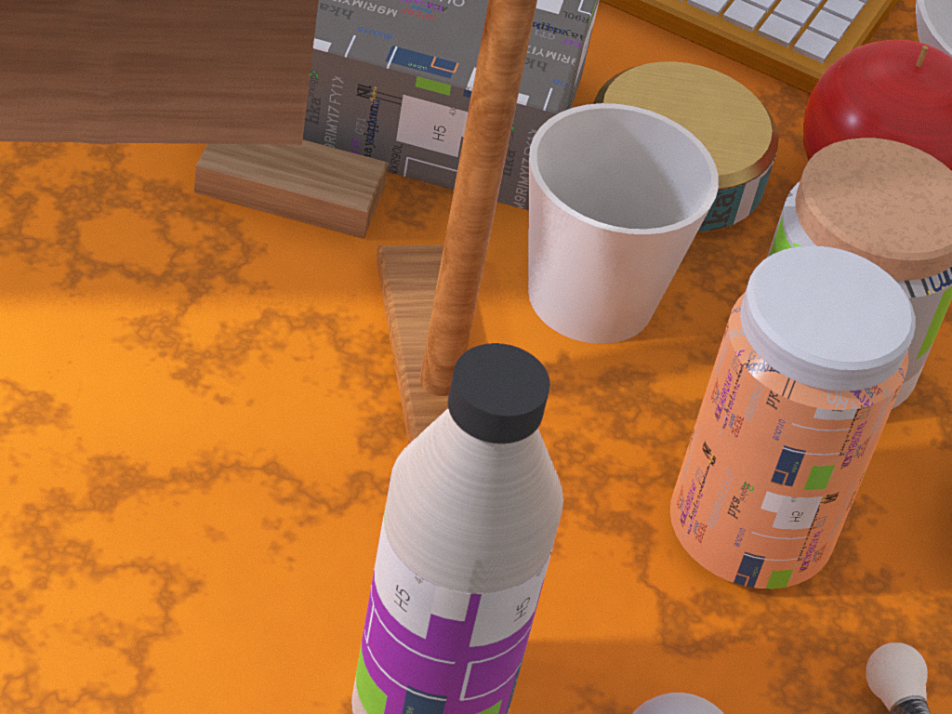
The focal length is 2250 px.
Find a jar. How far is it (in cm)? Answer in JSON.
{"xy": [791, 416], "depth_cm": 79.7}
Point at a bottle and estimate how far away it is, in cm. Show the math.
Position in the image: (463, 547)
Edges: (383, 520), (552, 551)
Size in pixels = sqrt((552 - 383)**2 + (551 - 520)**2) = 172 px
True size ~ 5.5 cm
Depth = focal length * true size / size in pixels = 2250 * 5.5 / 172 = 71.9 cm
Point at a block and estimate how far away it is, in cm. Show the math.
Position in the image: (296, 182)
Edges: (202, 153), (378, 201)
Size in pixels = sqrt((378 - 202)**2 + (201 - 153)**2) = 182 px
True size ~ 7.9 cm
Depth = focal length * true size / size in pixels = 2250 * 7.9 / 182 = 97.7 cm
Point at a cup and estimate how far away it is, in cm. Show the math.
Position in the image: (616, 189)
Edges: (622, 340), (624, 105)
Size in pixels = sqrt((624 - 622)**2 + (340 - 105)**2) = 235 px
True size ~ 9.9 cm
Depth = focal length * true size / size in pixels = 2250 * 9.9 / 235 = 94.8 cm
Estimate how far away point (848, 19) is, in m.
1.106
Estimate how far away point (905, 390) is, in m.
0.938
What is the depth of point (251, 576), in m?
0.844
